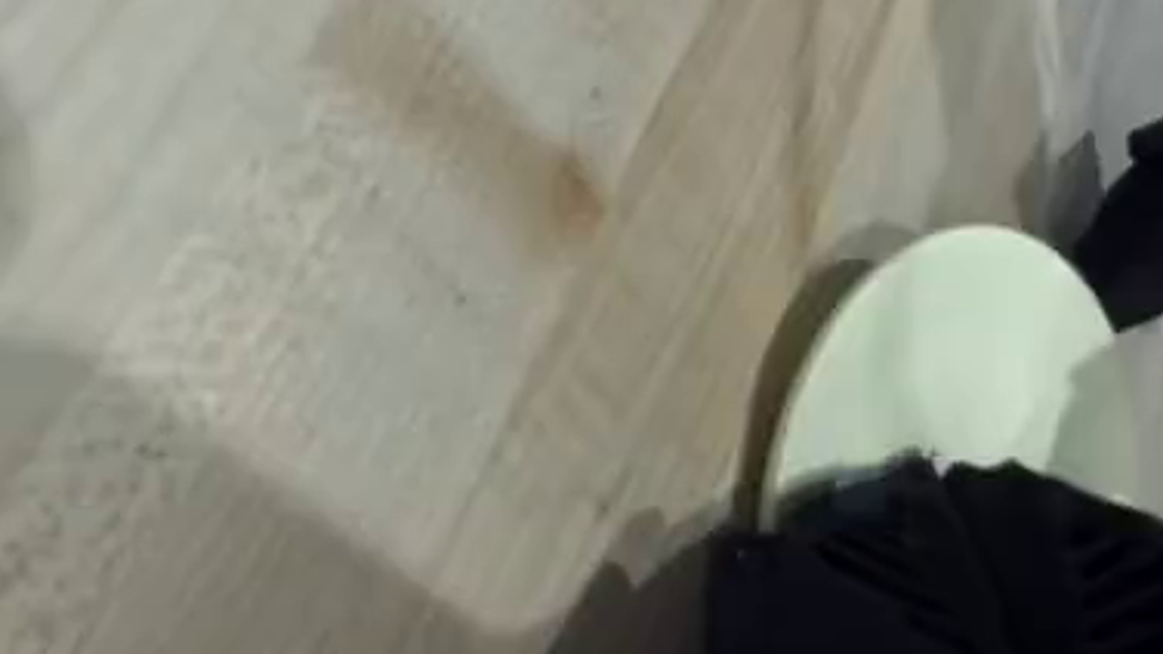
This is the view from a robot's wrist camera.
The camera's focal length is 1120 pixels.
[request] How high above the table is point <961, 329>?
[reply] Roughly 3 cm
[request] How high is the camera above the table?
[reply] Roughly 10 cm
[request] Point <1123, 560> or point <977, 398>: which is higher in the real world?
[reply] Point <1123, 560>
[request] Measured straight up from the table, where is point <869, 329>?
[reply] Roughly 2 cm
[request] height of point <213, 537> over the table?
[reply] Roughly 0 cm
